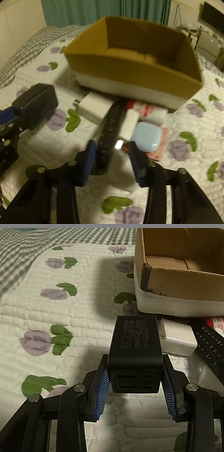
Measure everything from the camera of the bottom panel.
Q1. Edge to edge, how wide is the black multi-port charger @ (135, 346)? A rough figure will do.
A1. 37 mm

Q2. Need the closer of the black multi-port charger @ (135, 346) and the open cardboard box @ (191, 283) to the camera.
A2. the black multi-port charger

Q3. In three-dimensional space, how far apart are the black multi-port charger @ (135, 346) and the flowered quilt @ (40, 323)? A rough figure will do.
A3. 153 mm

